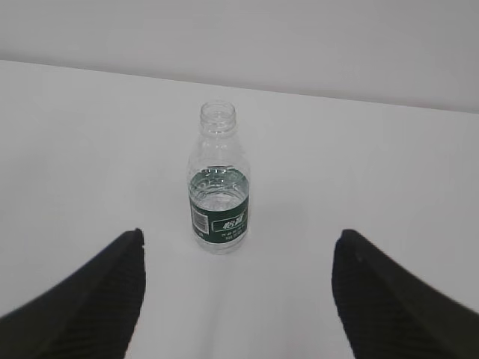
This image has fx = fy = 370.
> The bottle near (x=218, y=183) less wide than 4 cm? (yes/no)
No.
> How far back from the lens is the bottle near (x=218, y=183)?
32.8 cm.
